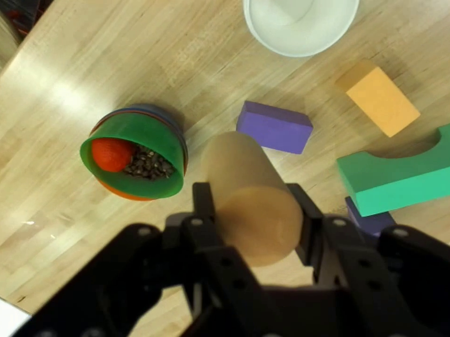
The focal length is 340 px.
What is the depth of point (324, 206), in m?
0.471
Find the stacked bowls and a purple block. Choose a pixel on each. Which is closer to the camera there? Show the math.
Stacked bowls: pixel (138, 126), depth ≈ 34.4 cm
Purple block: pixel (275, 129), depth ≈ 38.0 cm
Compare the depths: 34.4 < 38.0
Closer to the camera: stacked bowls
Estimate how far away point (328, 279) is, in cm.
11.0
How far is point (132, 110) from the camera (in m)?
0.370
